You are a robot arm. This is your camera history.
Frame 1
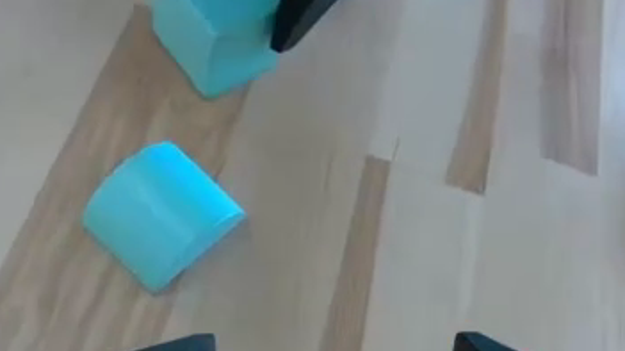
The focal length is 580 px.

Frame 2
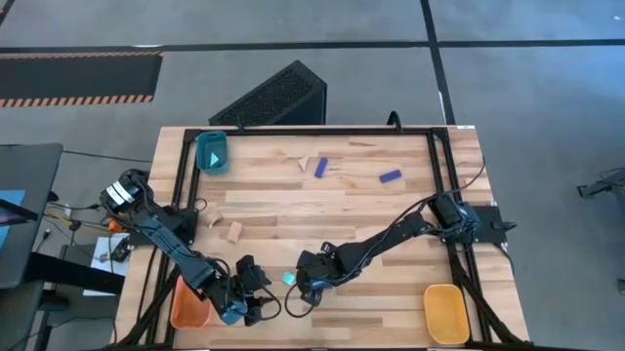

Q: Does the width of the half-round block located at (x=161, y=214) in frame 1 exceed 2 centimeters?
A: Yes.
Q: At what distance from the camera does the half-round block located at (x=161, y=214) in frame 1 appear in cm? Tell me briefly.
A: Somewhere near 15.7 centimeters.
